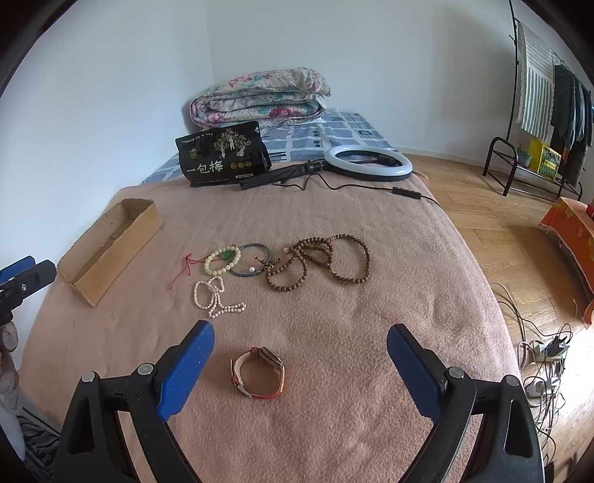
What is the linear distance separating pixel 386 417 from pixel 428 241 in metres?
0.29

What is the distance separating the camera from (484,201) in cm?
105.8

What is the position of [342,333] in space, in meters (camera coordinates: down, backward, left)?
(0.089, -0.257, -0.051)

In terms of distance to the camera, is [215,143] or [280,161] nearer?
[215,143]

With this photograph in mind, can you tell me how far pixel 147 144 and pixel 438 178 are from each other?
167.3 centimetres

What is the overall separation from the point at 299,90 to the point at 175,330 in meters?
1.14

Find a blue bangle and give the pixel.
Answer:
(253, 260)

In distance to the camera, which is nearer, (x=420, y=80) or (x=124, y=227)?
(x=124, y=227)

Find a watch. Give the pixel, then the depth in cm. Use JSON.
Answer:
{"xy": [260, 373], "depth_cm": 22.6}

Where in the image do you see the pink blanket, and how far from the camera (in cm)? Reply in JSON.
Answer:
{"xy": [334, 390], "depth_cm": 20.9}

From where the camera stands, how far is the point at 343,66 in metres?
1.14

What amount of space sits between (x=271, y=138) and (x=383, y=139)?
0.49 m

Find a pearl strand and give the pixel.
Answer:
(215, 297)

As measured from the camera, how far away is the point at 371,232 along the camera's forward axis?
0.38 m

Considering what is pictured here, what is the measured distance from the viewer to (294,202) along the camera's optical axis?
0.47 metres

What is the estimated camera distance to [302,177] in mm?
552

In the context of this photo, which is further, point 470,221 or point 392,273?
point 470,221

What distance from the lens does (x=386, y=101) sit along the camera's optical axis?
1.29 meters

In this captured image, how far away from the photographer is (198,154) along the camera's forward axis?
51.1 centimetres

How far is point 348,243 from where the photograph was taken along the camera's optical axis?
0.36 metres

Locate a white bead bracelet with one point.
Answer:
(222, 260)

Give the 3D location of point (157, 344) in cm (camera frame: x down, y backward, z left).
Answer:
(11.8, -25.2, 19.2)
